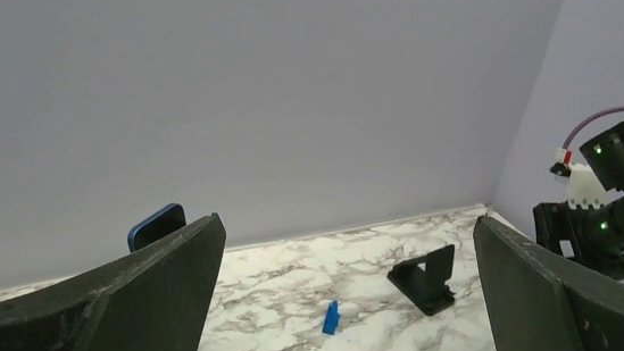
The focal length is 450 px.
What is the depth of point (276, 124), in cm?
73.4
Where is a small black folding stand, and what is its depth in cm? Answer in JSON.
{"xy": [425, 286], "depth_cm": 73.6}
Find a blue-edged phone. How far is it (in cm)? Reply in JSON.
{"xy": [167, 218], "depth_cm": 45.3}
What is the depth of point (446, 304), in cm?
76.2
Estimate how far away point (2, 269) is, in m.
0.633
